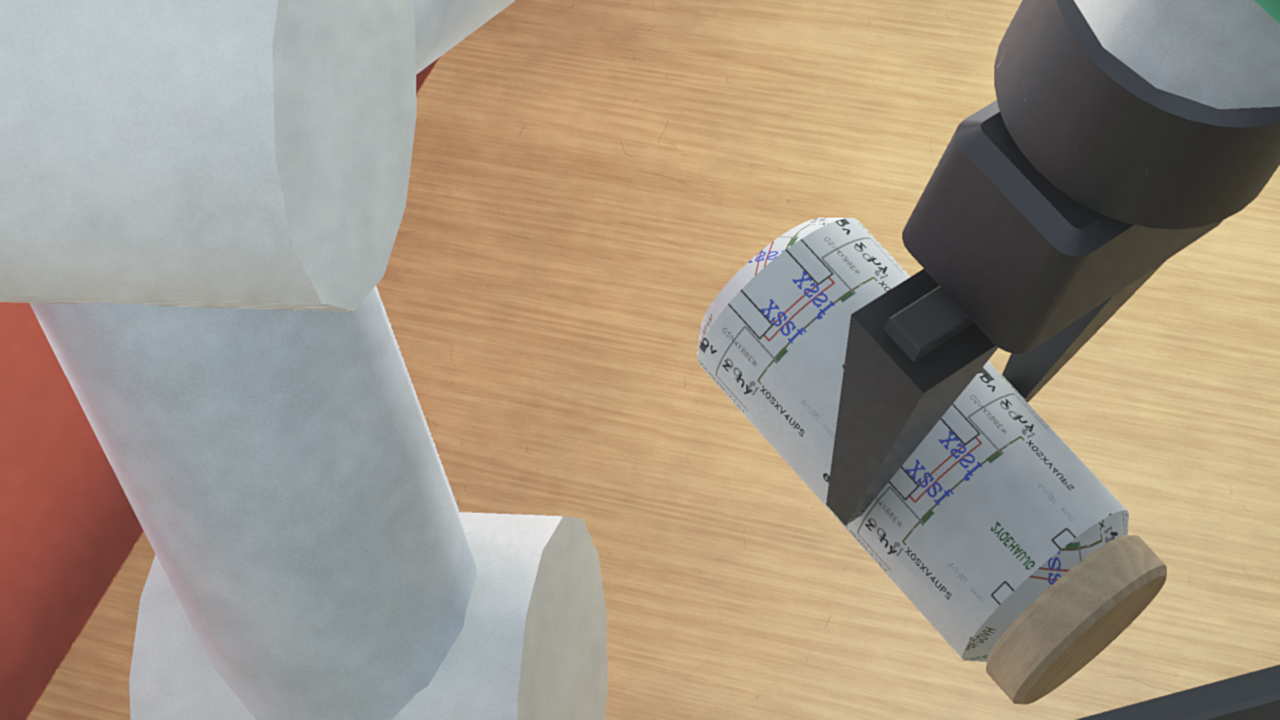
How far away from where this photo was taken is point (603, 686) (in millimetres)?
1039

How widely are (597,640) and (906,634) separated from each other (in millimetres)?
206

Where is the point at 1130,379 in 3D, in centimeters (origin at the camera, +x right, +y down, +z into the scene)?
(18.6, 0.7, 127.3)

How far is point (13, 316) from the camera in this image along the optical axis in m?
1.233

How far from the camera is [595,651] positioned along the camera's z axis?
3.373 feet

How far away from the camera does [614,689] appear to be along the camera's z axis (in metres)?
1.207

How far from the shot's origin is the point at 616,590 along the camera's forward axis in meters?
1.239

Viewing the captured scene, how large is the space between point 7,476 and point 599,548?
22.2 centimetres

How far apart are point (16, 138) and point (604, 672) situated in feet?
1.160

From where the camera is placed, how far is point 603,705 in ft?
3.413

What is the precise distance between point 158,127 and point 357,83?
6.5 cm

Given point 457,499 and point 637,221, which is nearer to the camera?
point 457,499

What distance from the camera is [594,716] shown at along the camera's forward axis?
102.9 centimetres

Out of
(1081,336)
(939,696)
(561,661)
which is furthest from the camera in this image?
(939,696)

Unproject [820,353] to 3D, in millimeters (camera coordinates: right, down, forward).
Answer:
(49, -2, 913)

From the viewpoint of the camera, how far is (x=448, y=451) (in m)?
1.300

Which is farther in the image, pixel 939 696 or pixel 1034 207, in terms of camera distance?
pixel 939 696
